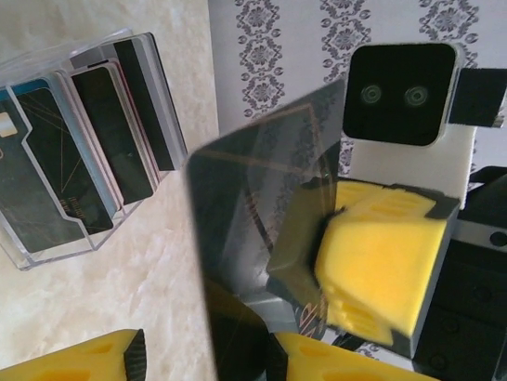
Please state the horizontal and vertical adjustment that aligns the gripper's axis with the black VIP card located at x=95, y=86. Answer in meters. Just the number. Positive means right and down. -0.060, -0.048
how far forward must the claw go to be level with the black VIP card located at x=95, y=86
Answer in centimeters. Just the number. 13.7
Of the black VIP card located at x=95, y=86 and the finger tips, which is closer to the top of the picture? the black VIP card located at x=95, y=86
